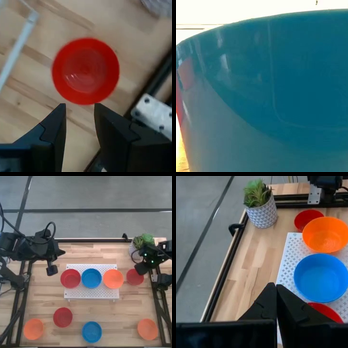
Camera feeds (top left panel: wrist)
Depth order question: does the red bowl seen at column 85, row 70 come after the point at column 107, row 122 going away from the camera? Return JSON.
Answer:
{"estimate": true}
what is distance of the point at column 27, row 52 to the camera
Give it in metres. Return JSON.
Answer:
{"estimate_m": 0.308}
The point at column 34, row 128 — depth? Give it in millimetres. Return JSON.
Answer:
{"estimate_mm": 67}
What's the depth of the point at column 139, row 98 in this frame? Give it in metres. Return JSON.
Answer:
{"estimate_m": 0.326}
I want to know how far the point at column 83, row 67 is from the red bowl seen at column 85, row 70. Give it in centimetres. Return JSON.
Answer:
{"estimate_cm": 0.8}
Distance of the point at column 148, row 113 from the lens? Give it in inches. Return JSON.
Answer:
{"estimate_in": 12.2}
